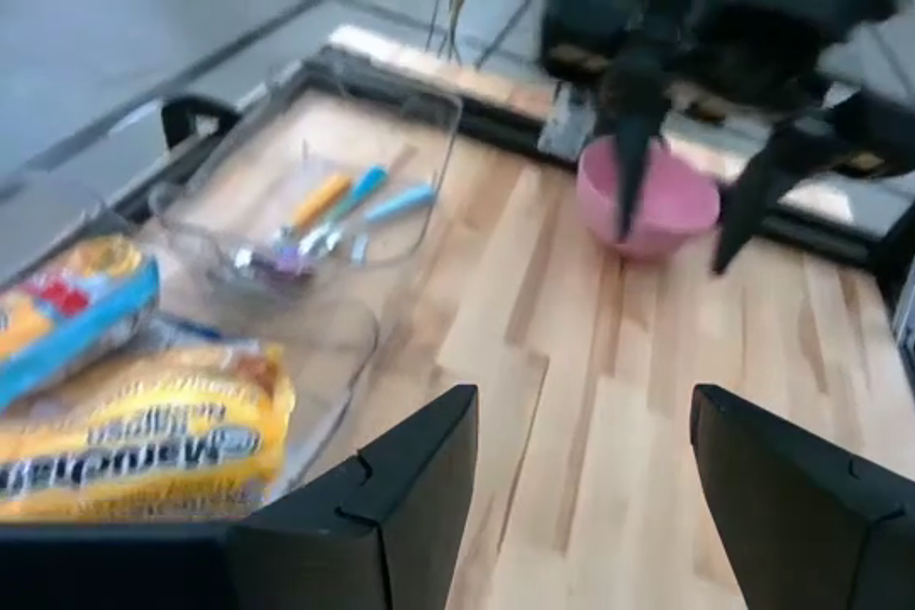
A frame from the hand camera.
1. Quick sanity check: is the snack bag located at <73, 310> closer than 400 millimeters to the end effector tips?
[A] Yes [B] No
[A]
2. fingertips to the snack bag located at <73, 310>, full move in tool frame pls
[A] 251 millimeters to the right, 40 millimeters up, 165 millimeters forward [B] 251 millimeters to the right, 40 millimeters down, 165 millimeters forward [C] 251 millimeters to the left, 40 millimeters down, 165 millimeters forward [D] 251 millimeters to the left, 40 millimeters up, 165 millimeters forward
[C]
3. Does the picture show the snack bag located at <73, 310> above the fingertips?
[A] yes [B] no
[A]
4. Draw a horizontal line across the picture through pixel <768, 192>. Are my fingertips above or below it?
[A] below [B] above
[A]
